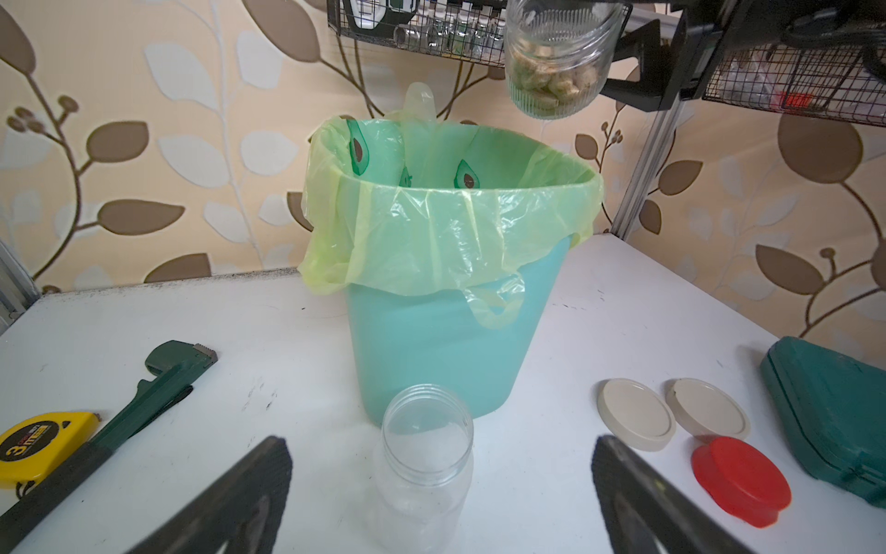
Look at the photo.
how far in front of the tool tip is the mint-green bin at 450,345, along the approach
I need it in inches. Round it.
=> 6
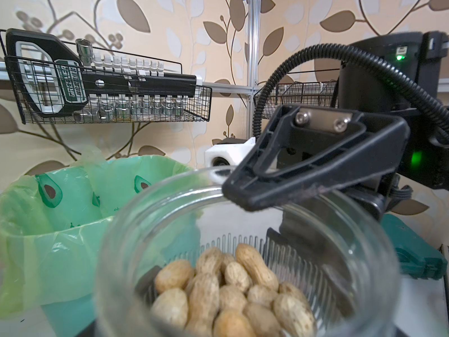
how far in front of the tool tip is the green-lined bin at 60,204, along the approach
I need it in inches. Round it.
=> 7
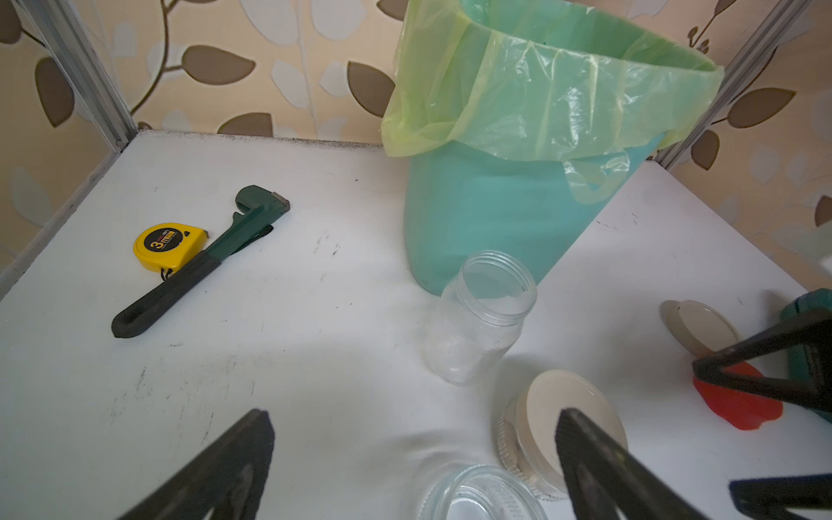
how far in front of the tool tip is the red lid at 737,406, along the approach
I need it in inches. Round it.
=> 6
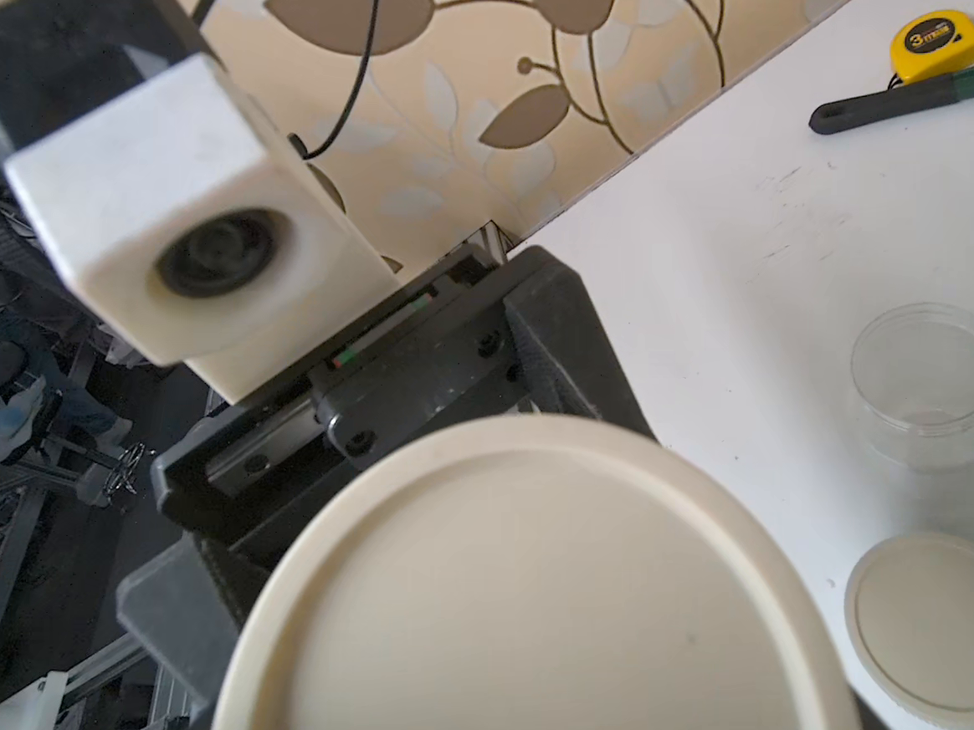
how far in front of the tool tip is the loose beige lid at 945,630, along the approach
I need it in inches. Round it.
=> 5
